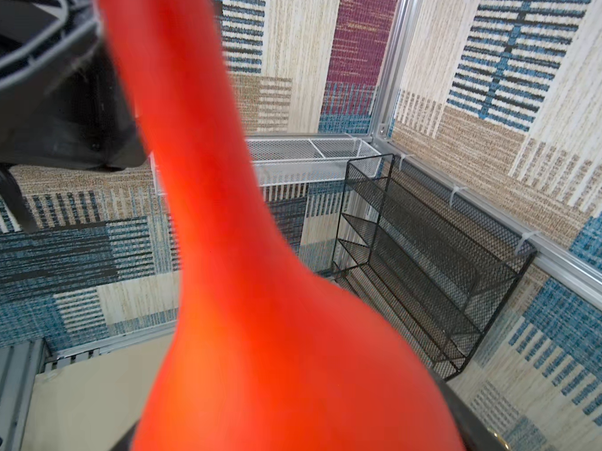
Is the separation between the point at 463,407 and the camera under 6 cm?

Nope.

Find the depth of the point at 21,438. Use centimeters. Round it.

It's roughly 49 cm from the lens.

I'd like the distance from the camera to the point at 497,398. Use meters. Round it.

0.56 m or so.

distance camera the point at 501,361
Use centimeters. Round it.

About 54 cm.

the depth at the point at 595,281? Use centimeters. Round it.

The point at 595,281 sits about 36 cm away.

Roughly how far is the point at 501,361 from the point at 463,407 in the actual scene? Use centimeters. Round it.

Around 59 cm, point to point.

